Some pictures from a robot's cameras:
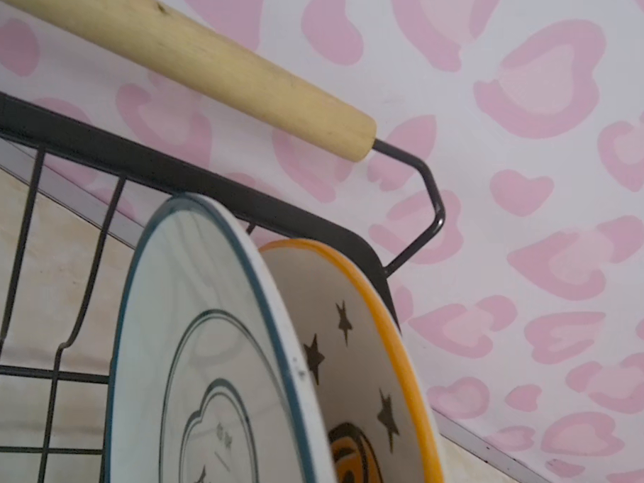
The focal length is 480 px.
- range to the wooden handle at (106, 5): 14.7 cm
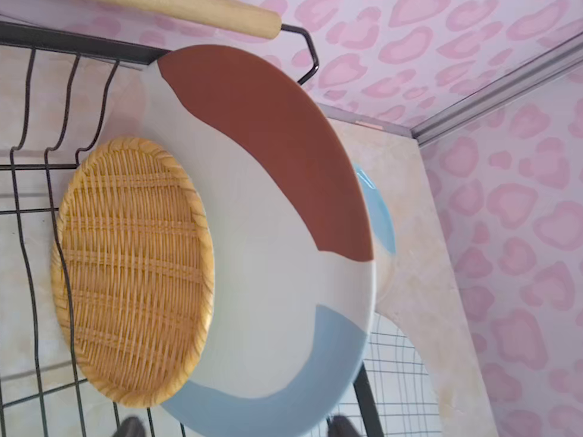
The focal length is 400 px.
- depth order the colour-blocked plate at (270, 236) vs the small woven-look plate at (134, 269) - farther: the small woven-look plate
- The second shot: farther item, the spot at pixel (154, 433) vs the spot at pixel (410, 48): the spot at pixel (410, 48)
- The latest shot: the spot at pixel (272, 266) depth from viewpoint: 24.3 cm
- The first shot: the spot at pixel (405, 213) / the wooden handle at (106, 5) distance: 22.4 cm
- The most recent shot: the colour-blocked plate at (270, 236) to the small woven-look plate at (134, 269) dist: 11.5 cm
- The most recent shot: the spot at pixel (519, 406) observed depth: 73.0 cm
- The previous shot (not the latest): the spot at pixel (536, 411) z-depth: 41.7 cm
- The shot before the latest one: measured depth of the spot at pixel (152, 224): 17.0 cm
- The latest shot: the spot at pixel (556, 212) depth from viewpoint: 70.1 cm
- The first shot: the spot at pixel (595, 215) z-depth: 30.3 cm
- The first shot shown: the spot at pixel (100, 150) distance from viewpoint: 17.6 cm
